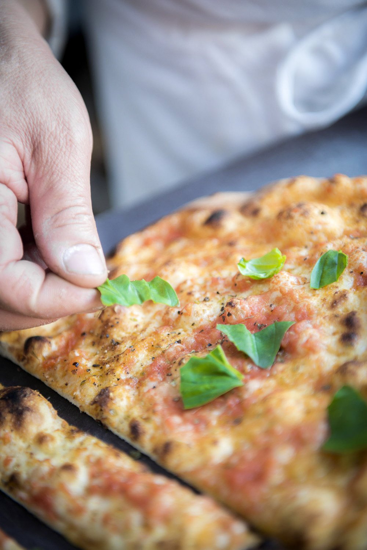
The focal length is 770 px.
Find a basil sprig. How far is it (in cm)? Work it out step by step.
Location: (136, 291)
Endpoints: (98, 289), (175, 292)
Size in the image = √((175 - 98)² + (292 - 289)²) = 77 px
Real size ≈ 3.6 cm
Depth = focal length × real size / size in the image = 770 × 3.6 / 77 = 36.0 cm
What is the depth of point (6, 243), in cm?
34.7
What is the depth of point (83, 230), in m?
0.355
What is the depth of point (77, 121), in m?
0.394
